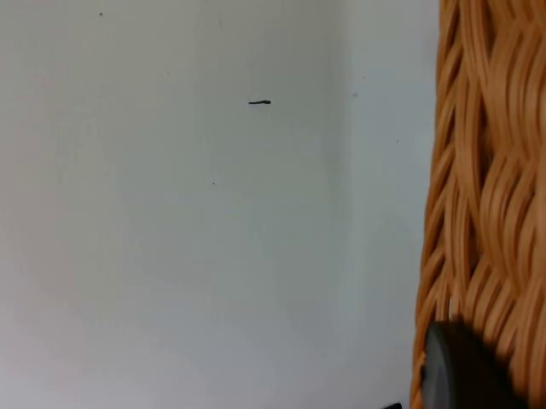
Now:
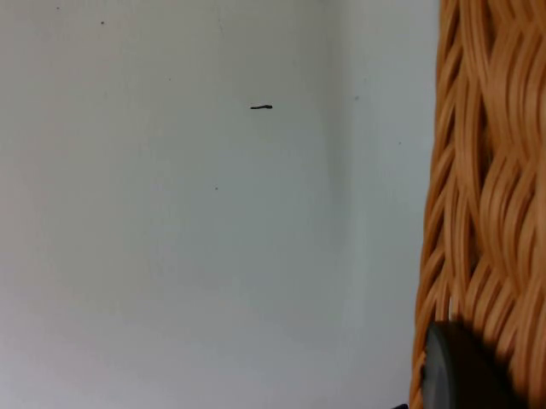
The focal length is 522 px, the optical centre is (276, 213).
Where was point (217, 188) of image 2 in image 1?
[214, 184]
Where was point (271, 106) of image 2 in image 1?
[269, 102]
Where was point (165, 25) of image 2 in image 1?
[164, 18]
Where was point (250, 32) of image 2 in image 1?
[249, 27]
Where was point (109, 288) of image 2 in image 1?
[104, 283]
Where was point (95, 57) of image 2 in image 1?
[92, 50]
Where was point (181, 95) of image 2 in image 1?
[179, 90]
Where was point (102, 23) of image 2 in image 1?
[101, 15]
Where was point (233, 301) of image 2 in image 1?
[228, 297]
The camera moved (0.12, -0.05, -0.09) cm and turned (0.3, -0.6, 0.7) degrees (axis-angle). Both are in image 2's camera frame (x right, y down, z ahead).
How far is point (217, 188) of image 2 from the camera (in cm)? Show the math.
Match in image 1: (214, 184)
Lens distortion: small
With the camera's turn undone = (214, 184) rotated by (-0.3, 0.6, -0.7) degrees = (219, 187)
Disparity in x = 219 - 217 = 2 px, too small to triangulate
Depth by eye ~ 32.0 cm
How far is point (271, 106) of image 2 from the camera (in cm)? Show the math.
Match in image 1: (269, 102)
Lens distortion: small
With the camera's turn undone = (269, 102) rotated by (-0.3, 0.6, -0.7) degrees = (273, 105)
Disparity in x = 273 - 271 = 2 px, too small to triangulate
Depth by eye ~ 32.6 cm
